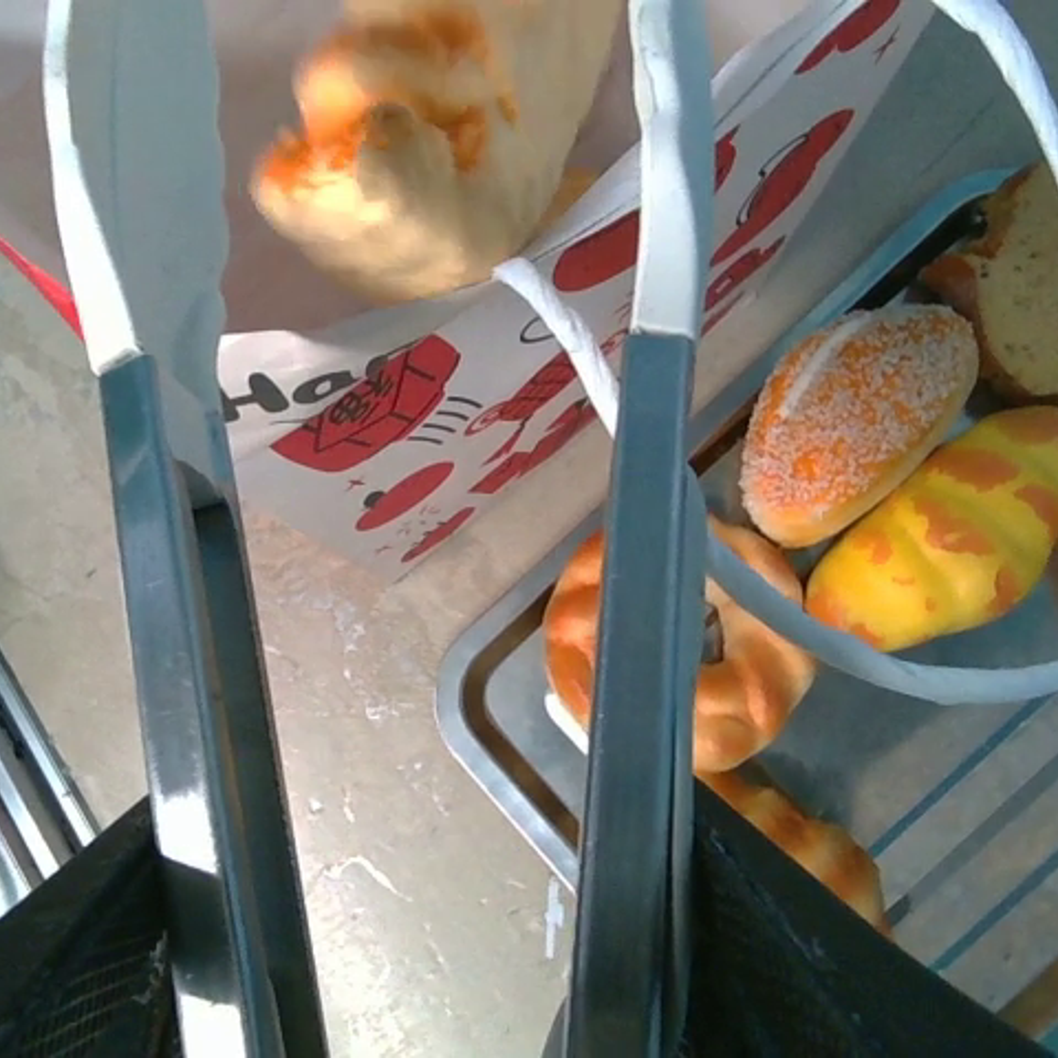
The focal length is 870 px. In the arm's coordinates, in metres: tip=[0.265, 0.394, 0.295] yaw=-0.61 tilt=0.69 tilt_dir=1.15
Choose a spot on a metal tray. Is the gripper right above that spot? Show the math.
Metal tray: at (481, 728)
Spot straight below the gripper: (533, 724)
Error right in the picture ≈ -0.022 m
Error up in the picture ≈ -0.002 m
Picture right, in the arm's axes = (cos(yaw), sin(yaw)) = (cos(-0.61), sin(-0.61)) = (0.820, -0.573)
Picture up, in the arm's axes = (-sin(yaw), cos(yaw)) = (0.573, 0.820)
Move = error right × picture right + error up × picture up = -0.022 × (0.820, -0.573) + (-0.002) × (0.573, 0.820) = (-0.019, 0.011) m
Goal = tip + move = (0.265, 0.394) + (-0.019, 0.011) = (0.246, 0.405) m
Length of the move = √((-0.019)² + 0.011²) = 0.022 m
Lined up (within 0.02 m)? 0.022 ≥ 0.02, so no
